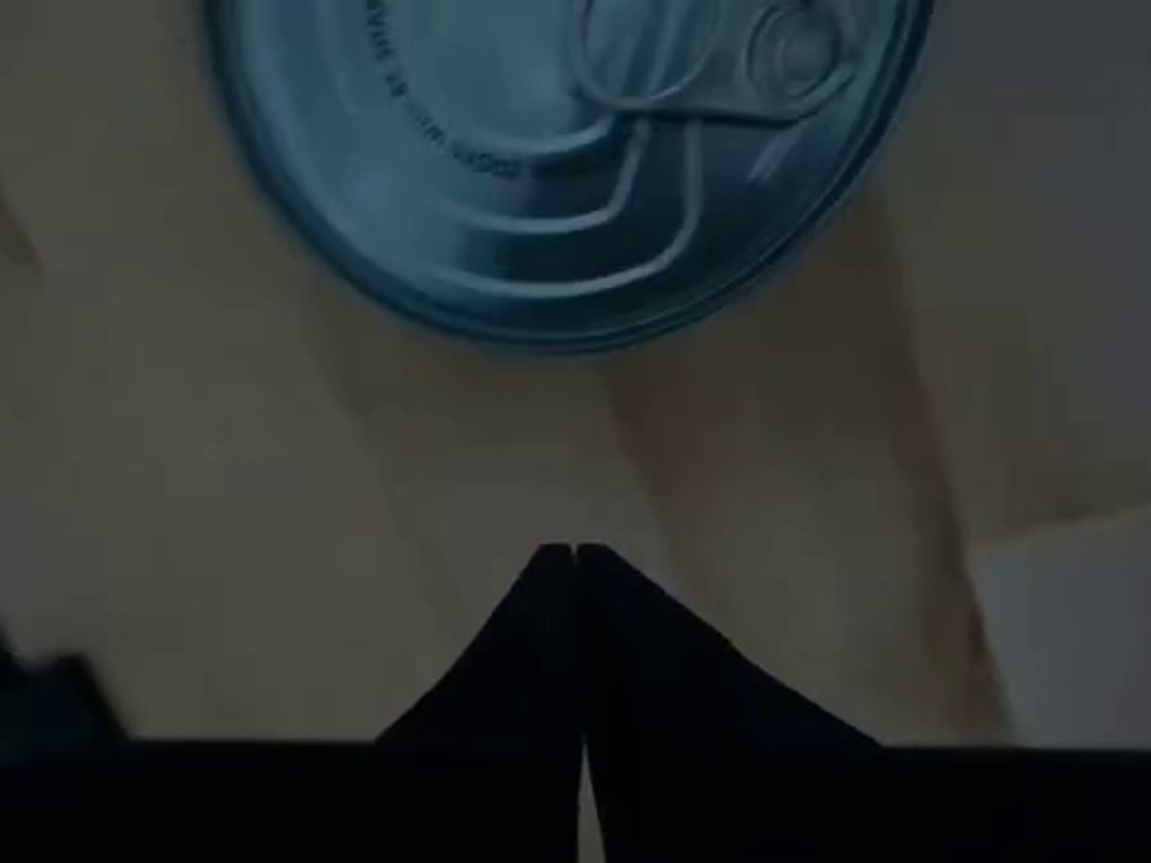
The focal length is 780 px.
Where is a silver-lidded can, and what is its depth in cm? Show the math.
Location: (552, 166)
Opposite edges: (260, 176), (857, 176)
Size in pixels = 857 - 260 = 597 px
Physical size ≈ 9.2 cm
Depth = focal length × physical size / size in pixels = 780 × 9.2 / 597 = 12.0 cm
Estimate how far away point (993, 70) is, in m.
0.106
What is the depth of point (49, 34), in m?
0.133
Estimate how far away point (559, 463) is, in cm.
13.4
